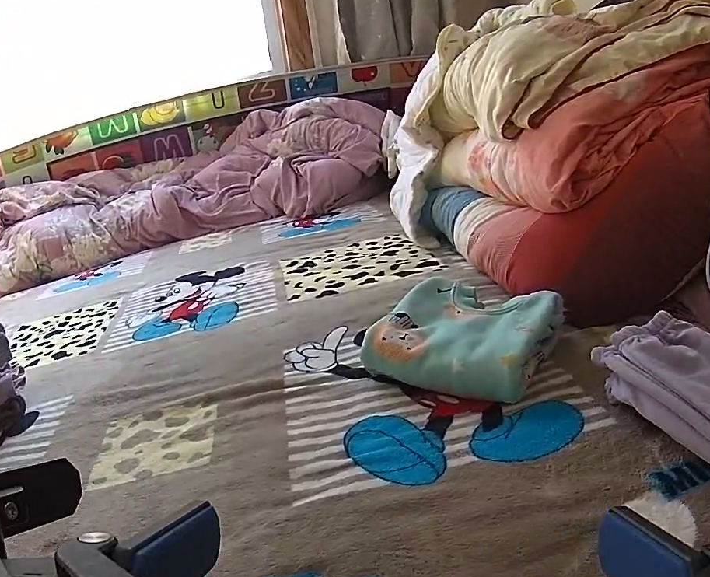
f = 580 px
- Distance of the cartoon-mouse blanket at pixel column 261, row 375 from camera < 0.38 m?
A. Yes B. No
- B
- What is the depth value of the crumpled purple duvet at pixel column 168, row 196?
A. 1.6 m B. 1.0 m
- A
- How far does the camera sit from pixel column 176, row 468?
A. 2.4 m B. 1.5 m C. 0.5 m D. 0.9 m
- C
